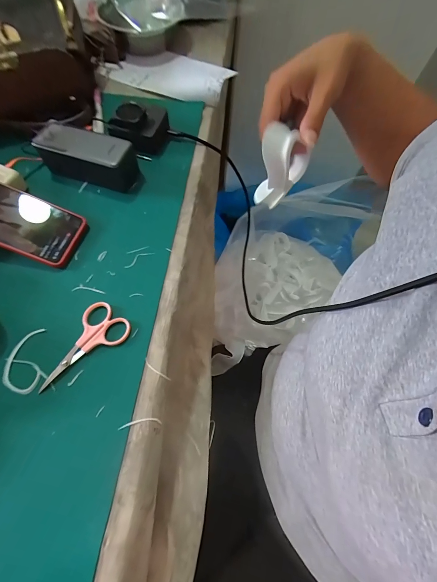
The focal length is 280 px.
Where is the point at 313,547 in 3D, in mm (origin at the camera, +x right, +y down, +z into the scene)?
(102, 275, 299)

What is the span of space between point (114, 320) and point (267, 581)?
1.418 ft

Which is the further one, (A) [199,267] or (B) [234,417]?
(B) [234,417]

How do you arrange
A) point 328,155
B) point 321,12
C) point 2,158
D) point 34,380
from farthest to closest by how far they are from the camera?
point 328,155, point 2,158, point 321,12, point 34,380

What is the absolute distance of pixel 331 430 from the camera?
0.232m

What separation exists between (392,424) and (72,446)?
11.42 inches

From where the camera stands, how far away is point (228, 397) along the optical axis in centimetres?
52.3

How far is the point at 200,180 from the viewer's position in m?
0.438

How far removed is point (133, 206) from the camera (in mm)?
400

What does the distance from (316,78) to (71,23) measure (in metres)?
0.423

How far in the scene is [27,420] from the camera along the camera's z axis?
285mm

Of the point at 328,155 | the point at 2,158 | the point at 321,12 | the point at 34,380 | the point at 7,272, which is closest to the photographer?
the point at 34,380

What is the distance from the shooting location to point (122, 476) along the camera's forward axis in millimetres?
270

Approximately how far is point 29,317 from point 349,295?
13.81 inches

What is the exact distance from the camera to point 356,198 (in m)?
0.557

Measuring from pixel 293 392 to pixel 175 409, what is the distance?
0.165 meters

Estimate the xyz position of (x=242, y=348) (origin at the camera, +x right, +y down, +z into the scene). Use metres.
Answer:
(0.054, 0.129, 0.627)

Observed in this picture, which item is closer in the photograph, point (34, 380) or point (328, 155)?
point (34, 380)

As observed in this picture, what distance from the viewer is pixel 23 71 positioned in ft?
1.274

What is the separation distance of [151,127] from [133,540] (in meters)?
0.507

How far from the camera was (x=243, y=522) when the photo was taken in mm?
424

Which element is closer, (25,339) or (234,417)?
(25,339)

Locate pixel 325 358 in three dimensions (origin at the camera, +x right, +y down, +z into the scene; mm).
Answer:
(97, 61, 252)
